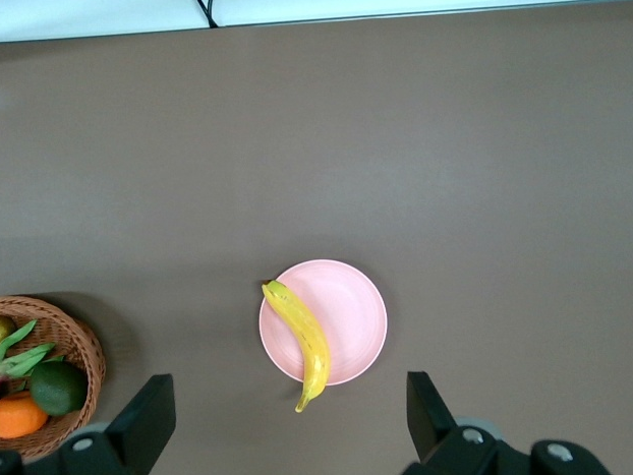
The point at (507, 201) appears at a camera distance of 61.0cm.
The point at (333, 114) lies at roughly 61.5cm from the camera.
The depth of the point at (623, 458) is 62.0cm.
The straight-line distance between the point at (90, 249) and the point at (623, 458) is 91.6cm.
